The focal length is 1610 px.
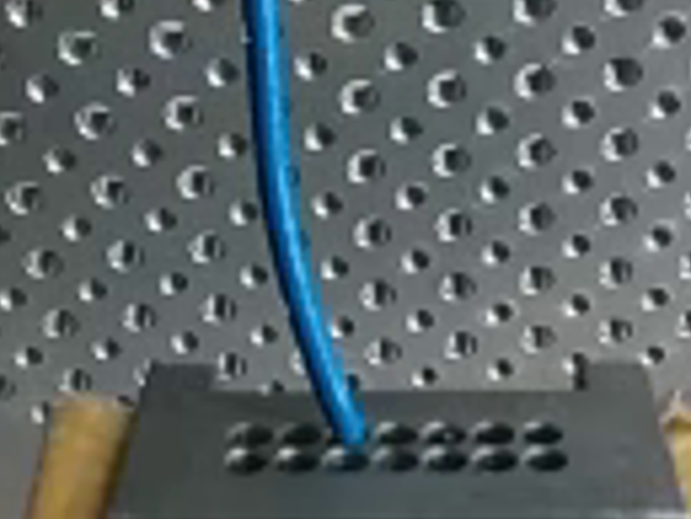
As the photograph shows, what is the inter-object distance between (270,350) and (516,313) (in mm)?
63

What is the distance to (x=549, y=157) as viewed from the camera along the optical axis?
0.38 metres

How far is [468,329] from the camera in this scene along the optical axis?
0.41 meters

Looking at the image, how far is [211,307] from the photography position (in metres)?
0.41

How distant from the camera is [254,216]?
15.24 inches

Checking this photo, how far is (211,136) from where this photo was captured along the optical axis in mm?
367

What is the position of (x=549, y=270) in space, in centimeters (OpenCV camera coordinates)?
(5.0, 0.3, 39.7)

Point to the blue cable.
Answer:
(270, 72)

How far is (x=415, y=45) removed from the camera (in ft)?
1.17

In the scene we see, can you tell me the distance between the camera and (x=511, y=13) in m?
0.35

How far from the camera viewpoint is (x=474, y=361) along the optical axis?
0.42 m

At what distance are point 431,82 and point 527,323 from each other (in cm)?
7.8

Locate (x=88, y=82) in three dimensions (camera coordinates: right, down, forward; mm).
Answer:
(-57, -39, 359)
